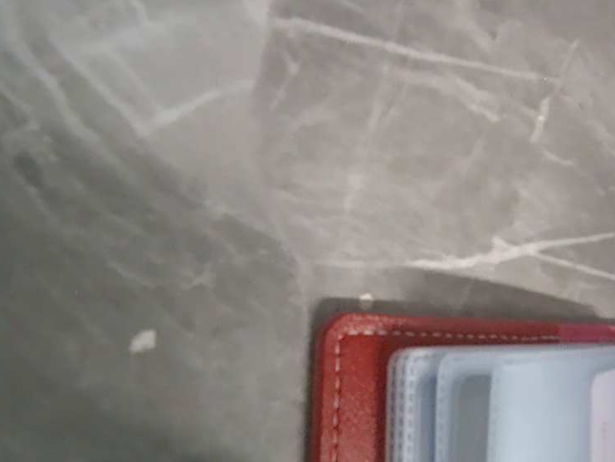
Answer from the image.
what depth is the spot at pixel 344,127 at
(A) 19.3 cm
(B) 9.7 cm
(B)
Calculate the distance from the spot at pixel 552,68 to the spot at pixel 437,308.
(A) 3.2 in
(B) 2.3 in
(B)
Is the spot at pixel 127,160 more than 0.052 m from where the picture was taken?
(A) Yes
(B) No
(A)
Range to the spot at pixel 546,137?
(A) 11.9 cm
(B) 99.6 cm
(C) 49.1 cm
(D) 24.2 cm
(A)
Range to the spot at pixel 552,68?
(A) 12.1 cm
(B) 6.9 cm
(A)
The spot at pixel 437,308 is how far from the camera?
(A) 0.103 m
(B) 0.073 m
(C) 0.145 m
(A)
